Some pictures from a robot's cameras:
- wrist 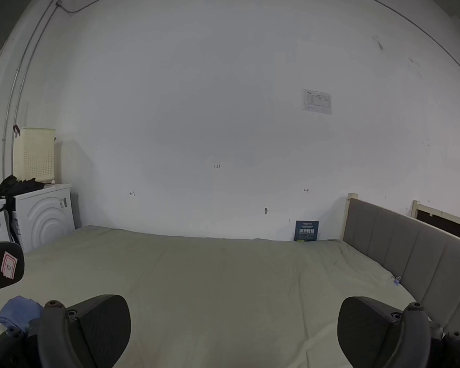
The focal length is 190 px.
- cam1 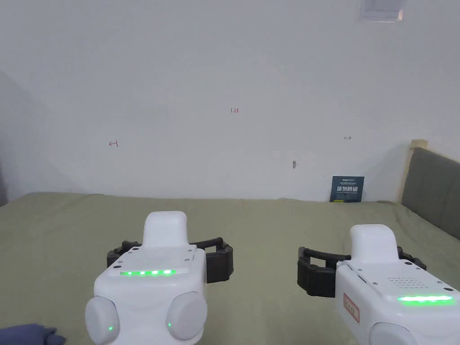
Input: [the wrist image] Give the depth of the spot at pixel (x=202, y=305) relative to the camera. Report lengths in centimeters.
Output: The spot at pixel (x=202, y=305) sits about 52.4 centimeters away.
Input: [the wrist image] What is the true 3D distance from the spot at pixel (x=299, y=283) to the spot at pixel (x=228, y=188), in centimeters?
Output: They're about 75.5 centimeters apart.
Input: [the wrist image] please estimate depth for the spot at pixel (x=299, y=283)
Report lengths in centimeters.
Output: Approximately 65.1 centimeters.
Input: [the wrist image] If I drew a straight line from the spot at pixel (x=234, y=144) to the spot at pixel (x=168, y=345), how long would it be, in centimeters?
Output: Best guess: 112.5 centimeters.
